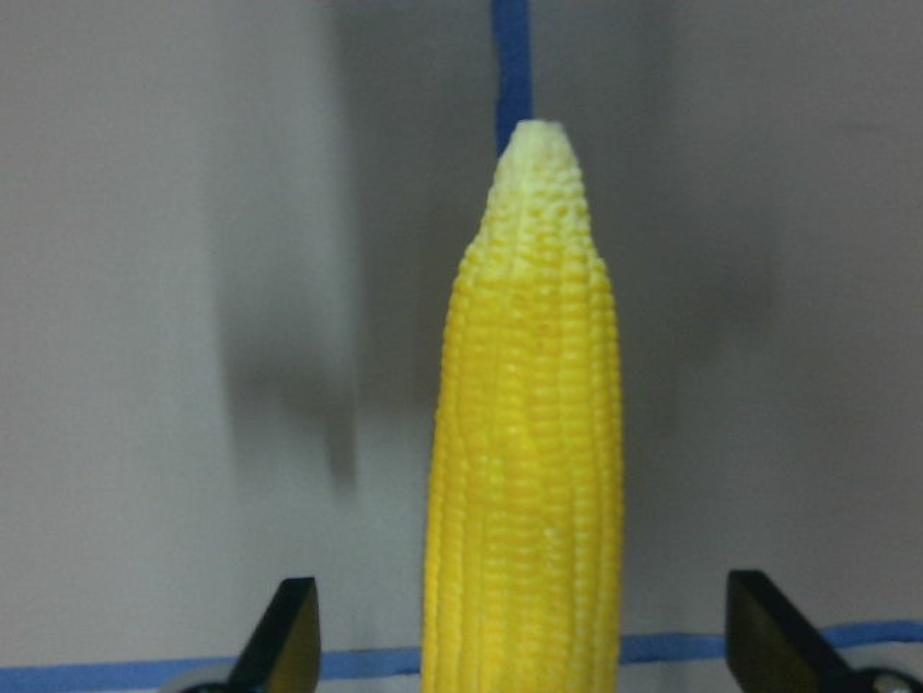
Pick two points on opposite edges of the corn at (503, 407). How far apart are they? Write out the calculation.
Real size ≈ 4.6 cm
Edges: (438, 405), (620, 411)
Size in the image = √((620 − 438)² + (411 − 405)²) = 182 px
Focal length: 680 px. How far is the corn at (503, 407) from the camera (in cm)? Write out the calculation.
Depth = focal length × real size ÷ size in the image = 680 × 4.6 ÷ 182 = 17.2 cm
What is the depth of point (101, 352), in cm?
19.8
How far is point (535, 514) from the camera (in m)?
0.161
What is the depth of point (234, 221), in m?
0.190
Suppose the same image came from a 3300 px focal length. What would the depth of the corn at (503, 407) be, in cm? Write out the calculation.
Depth = focal length × real size ÷ size in the image = 3300 × 4.6 ÷ 182 = 83.4 cm
